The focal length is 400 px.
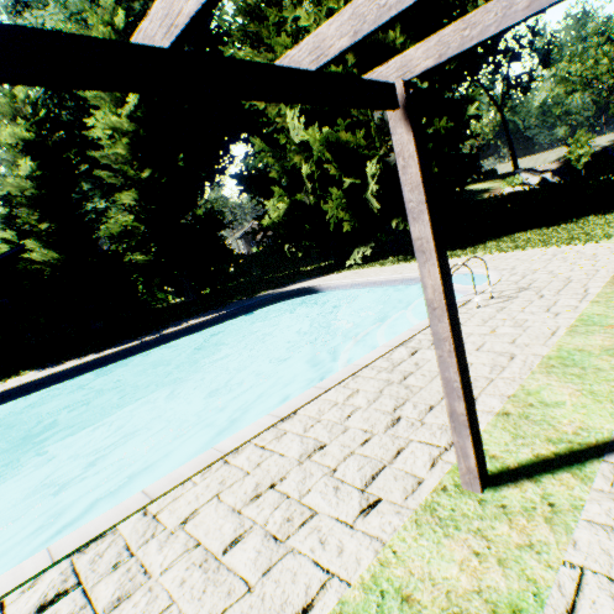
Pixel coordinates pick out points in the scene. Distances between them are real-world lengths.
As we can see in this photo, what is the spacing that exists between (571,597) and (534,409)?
205 centimetres

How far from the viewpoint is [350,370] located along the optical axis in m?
6.15

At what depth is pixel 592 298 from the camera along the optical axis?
21.7 feet

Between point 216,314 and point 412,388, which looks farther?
point 216,314

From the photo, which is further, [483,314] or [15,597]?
[483,314]

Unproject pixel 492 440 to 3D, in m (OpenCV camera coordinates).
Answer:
(1.72, 1.23, 3.59)

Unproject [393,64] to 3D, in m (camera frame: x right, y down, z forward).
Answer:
(0.58, -1.61, 2.54)

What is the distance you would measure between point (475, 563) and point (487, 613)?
0.32m

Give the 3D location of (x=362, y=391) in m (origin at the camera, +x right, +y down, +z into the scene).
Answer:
(0.77, 1.14, 5.38)

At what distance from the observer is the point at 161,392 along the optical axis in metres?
14.3

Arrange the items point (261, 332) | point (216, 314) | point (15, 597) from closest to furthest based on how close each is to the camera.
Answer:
point (15, 597)
point (216, 314)
point (261, 332)

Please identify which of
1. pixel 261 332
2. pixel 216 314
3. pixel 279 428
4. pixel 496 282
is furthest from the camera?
pixel 261 332

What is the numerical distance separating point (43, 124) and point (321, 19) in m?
13.8

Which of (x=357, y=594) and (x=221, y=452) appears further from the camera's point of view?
(x=221, y=452)

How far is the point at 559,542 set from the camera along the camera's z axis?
2.43 m

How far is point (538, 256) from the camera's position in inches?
451

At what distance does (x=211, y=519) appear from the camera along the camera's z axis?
3.61 m

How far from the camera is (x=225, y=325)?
1590 cm

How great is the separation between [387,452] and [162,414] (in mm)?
11249

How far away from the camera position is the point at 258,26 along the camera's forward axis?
19.9 meters

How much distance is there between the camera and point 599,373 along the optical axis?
419 centimetres

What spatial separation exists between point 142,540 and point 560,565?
322 centimetres

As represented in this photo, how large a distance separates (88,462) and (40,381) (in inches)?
109
